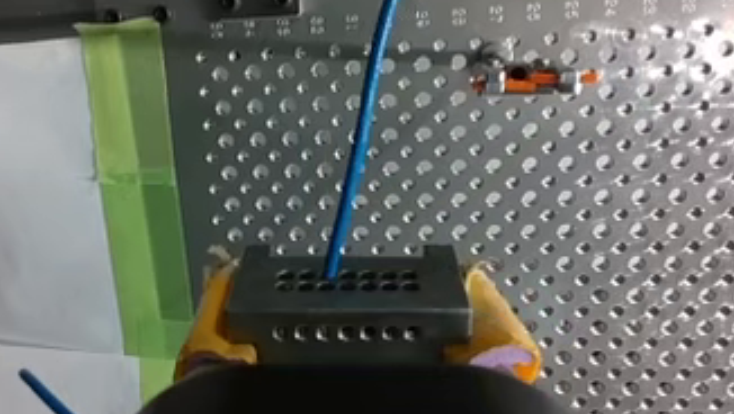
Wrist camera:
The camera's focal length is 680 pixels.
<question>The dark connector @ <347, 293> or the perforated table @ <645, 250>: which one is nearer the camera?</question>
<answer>dark connector</answer>
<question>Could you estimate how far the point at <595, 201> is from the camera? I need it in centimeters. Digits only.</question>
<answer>39.8</answer>
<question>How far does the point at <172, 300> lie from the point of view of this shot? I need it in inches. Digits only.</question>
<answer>17.2</answer>
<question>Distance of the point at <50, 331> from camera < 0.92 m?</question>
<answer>Yep</answer>
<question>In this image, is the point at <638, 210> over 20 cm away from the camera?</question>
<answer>Yep</answer>
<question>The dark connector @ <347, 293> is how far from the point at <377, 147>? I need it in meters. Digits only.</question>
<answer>0.288</answer>
